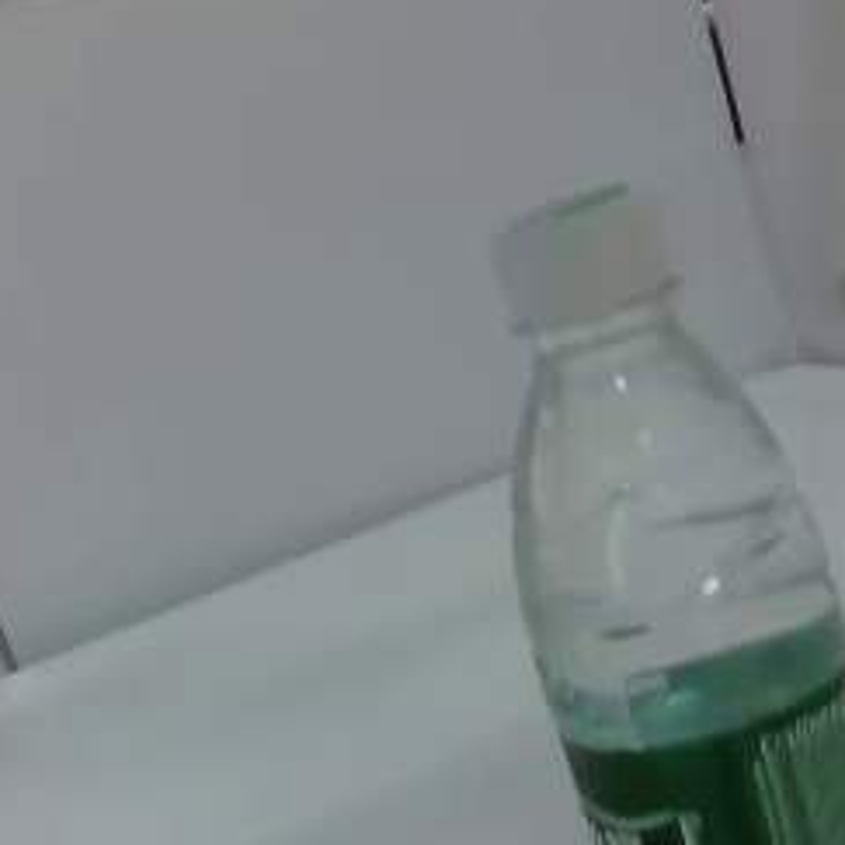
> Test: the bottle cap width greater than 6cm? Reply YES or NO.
NO
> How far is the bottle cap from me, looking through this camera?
37.2cm
